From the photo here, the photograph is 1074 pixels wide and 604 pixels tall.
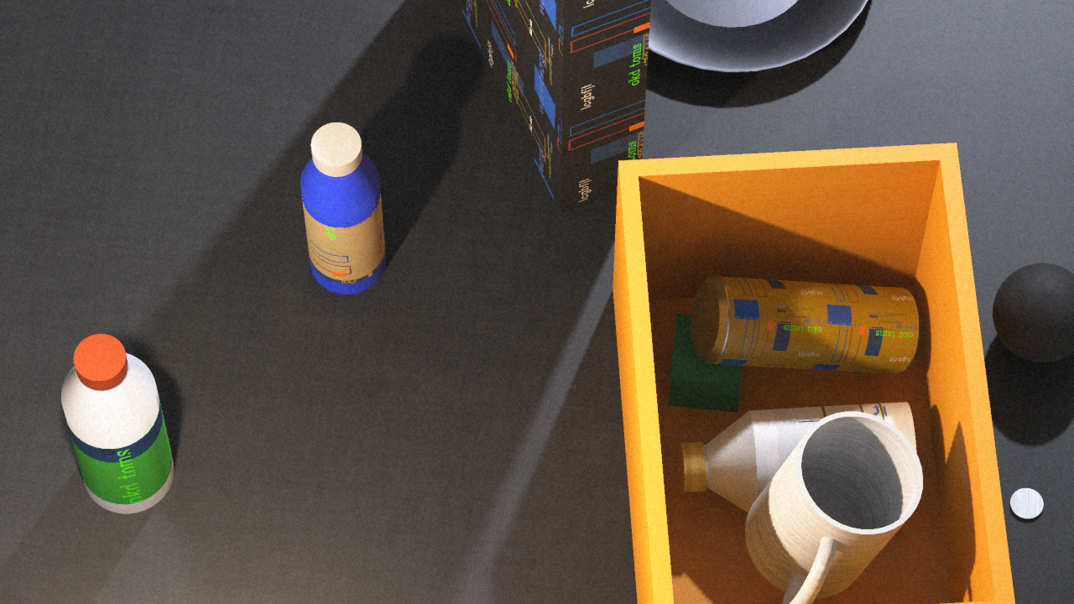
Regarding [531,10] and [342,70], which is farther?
[342,70]

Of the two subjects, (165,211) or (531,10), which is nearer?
(531,10)

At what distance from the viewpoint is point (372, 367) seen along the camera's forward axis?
7.438 feet

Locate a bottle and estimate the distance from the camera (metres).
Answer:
(117, 426), 2.116 metres

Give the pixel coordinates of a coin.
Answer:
(1026, 503)

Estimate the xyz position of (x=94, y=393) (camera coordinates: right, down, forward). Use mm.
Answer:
(-256, 53, 2100)

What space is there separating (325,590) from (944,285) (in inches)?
16.39

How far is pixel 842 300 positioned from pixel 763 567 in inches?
7.05

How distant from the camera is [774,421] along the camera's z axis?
2181 mm

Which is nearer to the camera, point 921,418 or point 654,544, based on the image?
point 654,544

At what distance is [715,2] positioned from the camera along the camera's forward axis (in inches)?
93.66

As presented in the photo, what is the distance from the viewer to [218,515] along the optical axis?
7.294 ft

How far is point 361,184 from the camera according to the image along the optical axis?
7.165ft

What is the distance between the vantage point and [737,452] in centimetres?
217.6

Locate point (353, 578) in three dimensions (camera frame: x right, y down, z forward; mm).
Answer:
(-111, 168, 2205)

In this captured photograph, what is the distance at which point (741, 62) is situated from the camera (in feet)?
7.689

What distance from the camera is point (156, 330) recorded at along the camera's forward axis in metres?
2.278

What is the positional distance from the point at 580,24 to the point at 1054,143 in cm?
38.7

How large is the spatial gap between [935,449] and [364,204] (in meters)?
0.381
